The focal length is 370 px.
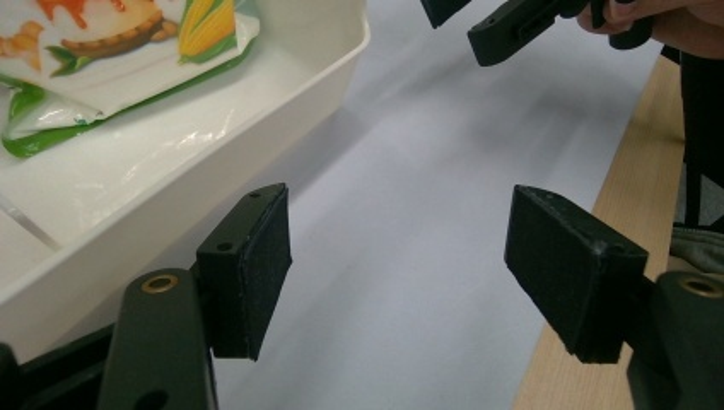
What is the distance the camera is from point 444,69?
0.898 feet

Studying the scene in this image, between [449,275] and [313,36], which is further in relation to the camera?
[313,36]

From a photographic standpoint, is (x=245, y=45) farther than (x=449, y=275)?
Yes

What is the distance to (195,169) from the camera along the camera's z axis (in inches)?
4.96

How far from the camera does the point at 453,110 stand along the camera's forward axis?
0.825 ft

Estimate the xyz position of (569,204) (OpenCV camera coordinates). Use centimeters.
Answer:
(5.0, 0.0, 8.9)

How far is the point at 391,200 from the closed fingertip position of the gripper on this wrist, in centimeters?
8.8

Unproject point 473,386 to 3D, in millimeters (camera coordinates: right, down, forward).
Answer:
(48, 77, 157)

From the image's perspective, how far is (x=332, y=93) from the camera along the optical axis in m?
0.187

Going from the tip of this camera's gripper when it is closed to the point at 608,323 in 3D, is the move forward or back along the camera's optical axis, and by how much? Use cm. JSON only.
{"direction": "back", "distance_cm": 3.9}

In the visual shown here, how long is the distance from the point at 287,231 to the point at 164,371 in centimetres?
6.0

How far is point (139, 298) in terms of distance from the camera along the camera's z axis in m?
0.068

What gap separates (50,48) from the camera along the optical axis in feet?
0.486

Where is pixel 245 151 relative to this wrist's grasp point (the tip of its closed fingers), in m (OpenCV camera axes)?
(-0.057, -0.024, 0.038)

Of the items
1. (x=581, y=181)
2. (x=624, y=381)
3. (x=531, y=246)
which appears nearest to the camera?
(x=531, y=246)

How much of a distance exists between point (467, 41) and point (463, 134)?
10.7 cm

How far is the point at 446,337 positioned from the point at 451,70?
7.64 inches

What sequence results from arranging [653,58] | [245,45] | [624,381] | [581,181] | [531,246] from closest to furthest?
[531,246] → [624,381] → [245,45] → [581,181] → [653,58]

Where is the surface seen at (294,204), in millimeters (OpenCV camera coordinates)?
(-33, -1, 183)

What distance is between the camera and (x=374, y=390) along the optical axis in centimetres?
14.7

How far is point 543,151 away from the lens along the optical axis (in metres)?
0.251

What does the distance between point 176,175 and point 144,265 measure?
5.1cm

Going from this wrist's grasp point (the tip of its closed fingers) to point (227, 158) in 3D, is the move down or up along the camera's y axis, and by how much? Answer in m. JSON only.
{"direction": "up", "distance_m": 0.020}

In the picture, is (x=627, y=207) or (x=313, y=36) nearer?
(x=313, y=36)

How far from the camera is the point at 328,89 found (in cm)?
17.9

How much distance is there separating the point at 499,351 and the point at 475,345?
0.012 m

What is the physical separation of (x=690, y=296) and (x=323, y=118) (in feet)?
0.586
